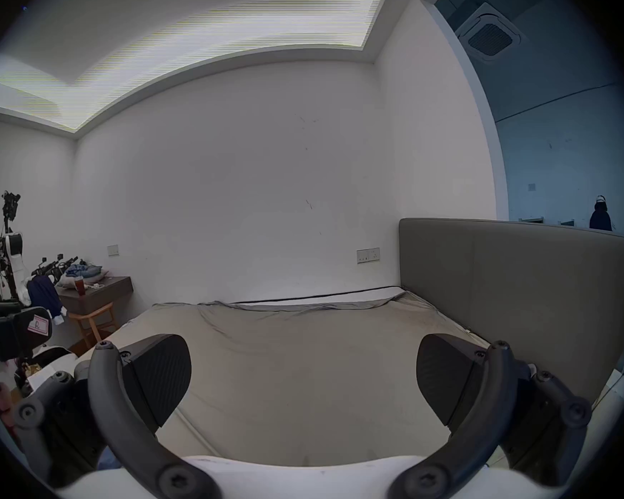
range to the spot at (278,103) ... 48 in.
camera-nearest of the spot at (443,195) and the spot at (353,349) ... The spot at (353,349).
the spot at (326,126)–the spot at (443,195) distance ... 36 in.
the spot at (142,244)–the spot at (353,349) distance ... 68 in.
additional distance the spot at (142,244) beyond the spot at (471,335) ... 24 in.
